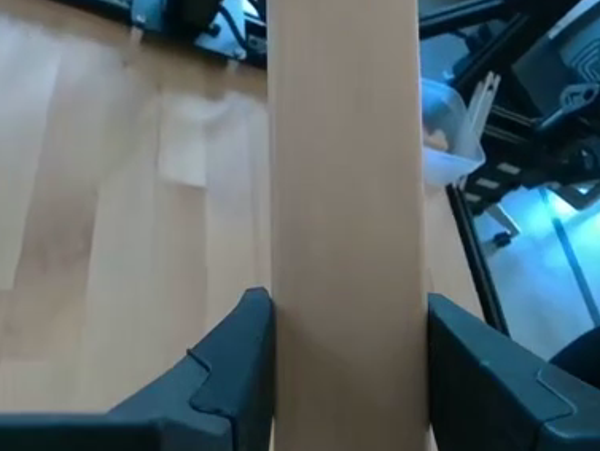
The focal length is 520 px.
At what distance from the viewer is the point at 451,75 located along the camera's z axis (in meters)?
0.735

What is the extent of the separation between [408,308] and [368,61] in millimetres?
49

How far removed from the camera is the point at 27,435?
0.035 meters

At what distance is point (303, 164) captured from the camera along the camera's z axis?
0.335 ft

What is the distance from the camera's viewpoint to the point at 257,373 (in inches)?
2.89

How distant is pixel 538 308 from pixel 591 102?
144.4 centimetres

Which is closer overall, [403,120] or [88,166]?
[403,120]

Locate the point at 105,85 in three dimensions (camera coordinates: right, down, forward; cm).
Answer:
(-19.1, -13.8, 50.8)

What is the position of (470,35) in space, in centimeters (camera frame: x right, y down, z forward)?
(23.2, -25.8, 69.7)

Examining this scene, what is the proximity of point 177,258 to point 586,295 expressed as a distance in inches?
90.73

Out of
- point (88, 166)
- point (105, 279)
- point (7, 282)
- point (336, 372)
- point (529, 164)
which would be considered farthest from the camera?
point (529, 164)

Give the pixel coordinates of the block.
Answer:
(346, 125)

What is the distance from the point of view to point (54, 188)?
0.422m

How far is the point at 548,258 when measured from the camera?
229.8 cm

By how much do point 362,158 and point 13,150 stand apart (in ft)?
1.334

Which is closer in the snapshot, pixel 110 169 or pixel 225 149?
pixel 110 169

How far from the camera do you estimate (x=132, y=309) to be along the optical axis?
0.399 meters

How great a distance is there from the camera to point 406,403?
0.323ft
